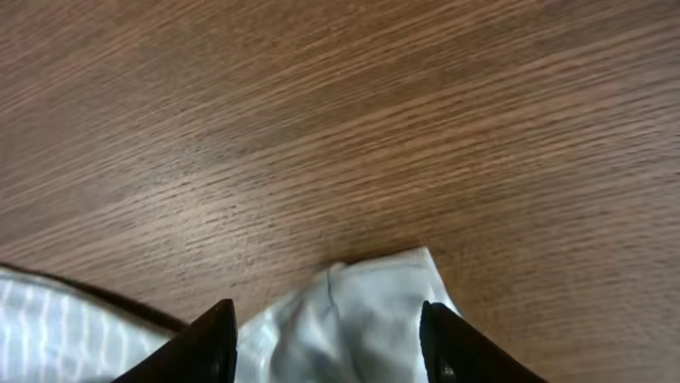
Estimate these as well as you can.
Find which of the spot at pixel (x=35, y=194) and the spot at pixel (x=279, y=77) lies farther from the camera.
spot at pixel (x=35, y=194)
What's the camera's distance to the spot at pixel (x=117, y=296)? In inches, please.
5.7
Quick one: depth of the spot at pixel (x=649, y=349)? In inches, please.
3.9
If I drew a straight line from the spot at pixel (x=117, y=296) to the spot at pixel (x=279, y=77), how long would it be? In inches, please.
4.5
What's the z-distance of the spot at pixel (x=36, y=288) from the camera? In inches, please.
6.1
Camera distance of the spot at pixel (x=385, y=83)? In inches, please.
4.5
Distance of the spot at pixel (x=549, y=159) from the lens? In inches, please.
4.1
